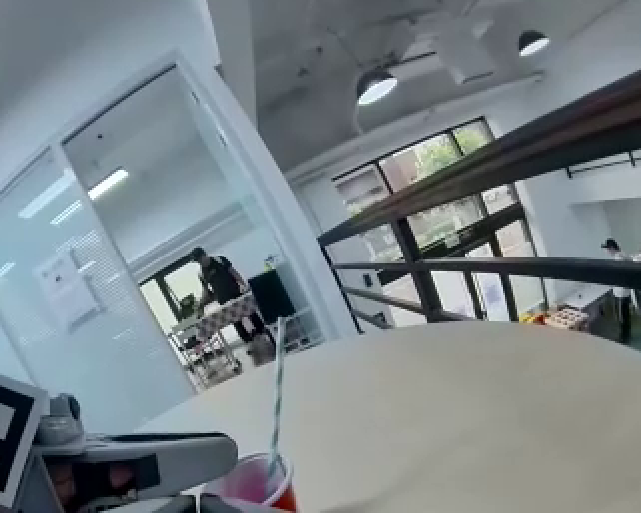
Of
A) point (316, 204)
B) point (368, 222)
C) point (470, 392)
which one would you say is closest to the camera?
point (470, 392)

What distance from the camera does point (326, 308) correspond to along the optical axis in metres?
1.776

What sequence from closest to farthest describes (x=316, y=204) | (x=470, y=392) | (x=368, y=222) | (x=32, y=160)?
(x=470, y=392)
(x=368, y=222)
(x=32, y=160)
(x=316, y=204)

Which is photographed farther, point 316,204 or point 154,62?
point 316,204

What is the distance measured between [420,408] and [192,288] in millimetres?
4749

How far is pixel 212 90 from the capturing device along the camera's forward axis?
169.3cm

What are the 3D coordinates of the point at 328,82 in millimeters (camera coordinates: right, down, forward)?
(261, -2713, 4869)

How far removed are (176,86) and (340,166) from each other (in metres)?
3.656

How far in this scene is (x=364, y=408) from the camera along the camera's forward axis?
1.204 feet

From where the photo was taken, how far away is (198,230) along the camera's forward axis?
4.196 m

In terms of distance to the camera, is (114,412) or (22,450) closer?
(22,450)

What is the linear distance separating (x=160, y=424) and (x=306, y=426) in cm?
39.9

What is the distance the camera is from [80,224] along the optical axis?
4.900 ft

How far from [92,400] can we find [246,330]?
231.5cm

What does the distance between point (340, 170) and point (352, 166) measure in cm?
28.0

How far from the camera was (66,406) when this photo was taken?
0.137 metres

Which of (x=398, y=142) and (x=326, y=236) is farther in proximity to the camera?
(x=398, y=142)

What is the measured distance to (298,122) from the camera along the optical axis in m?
4.805

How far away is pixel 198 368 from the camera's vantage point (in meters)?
3.801

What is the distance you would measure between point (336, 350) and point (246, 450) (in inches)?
11.67

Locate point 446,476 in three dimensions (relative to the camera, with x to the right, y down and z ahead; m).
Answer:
(0.118, 0.167, 0.217)

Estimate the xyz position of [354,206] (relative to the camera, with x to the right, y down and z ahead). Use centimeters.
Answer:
(60.7, -88.2, 576.4)

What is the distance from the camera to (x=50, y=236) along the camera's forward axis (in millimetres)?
1441
